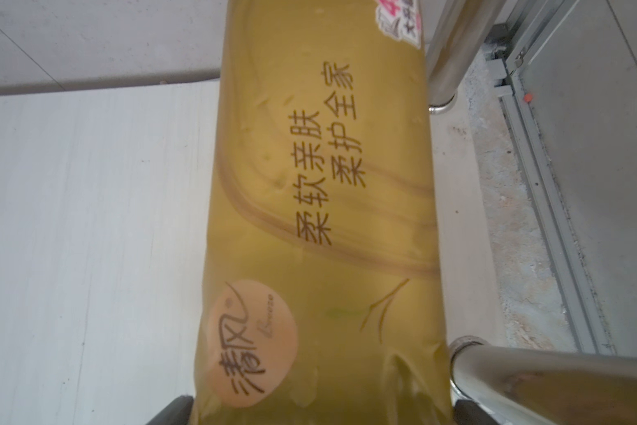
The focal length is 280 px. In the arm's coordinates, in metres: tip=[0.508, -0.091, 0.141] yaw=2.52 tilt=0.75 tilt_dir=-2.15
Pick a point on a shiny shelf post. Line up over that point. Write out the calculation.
Shiny shelf post: pixel (537, 384)
Going straight down, the gripper lands at: (327, 384)
Offset right in the image ~ 0.072 m
Offset up in the image ~ 0.009 m
Image right, in the arm's axes = (cos(yaw), sin(yaw)) = (cos(2.52), sin(2.52)) = (-0.813, 0.582)
Image up, in the arm's axes = (-sin(yaw), cos(yaw)) = (-0.582, -0.813)
Move = offset right * image right + offset up * image up = 0.072 * (-0.813, 0.582) + 0.009 * (-0.582, -0.813) = (-0.064, 0.035) m
New position = tip + move = (0.508, -0.091) + (-0.064, 0.035) = (0.444, -0.056) m
Distance to move = sqrt((-0.064)**2 + 0.035**2) = 0.073 m
Lined up to begin with (within 0.02 m)? 0.073 >= 0.02, so no
